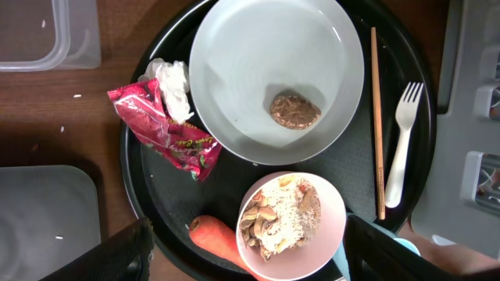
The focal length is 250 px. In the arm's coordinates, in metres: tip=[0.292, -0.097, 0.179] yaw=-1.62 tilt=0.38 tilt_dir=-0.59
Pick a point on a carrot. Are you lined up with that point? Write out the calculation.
Carrot: at (212, 236)
Where the gripper would land: (216, 149)
Gap right in the picture ≈ -0.006 m
Gap up in the picture ≈ -0.086 m
Picture right, in the arm's axes = (cos(yaw), sin(yaw)) = (cos(-1.62), sin(-1.62)) = (-0.049, -0.999)
Picture up, in the arm's axes = (-sin(yaw), cos(yaw)) = (0.999, -0.049)
Move = gap right × picture right + gap up × picture up = -0.006 × (-0.049, -0.999) + (-0.086) × (0.999, -0.049) = (-0.086, 0.010) m
New position = tip + move = (0.292, -0.097) + (-0.086, 0.010) = (0.206, -0.087) m
Length of the move = √((-0.086)² + 0.010²) = 0.087 m
Lined up (within 0.02 m)? 0.087 ≥ 0.02, so no
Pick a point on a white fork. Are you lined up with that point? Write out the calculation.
White fork: at (410, 97)
Where the gripper would land: (216, 149)
Gap right in the picture ≈ 0.235 m
Gap up in the picture ≈ 0.058 m
Picture right, in the arm's axes = (cos(yaw), sin(yaw)) = (cos(-1.62), sin(-1.62)) = (-0.049, -0.999)
Picture up, in the arm's axes = (-sin(yaw), cos(yaw)) = (0.999, -0.049)
Move = gap right × picture right + gap up × picture up = 0.235 × (-0.049, -0.999) + 0.058 × (0.999, -0.049) = (0.046, -0.238) m
New position = tip + move = (0.292, -0.097) + (0.046, -0.238) = (0.338, -0.335) m
Length of the move = √(0.046² + (-0.238)²) = 0.242 m
Lined up (within 0.02 m)? 0.242 ≥ 0.02, so no
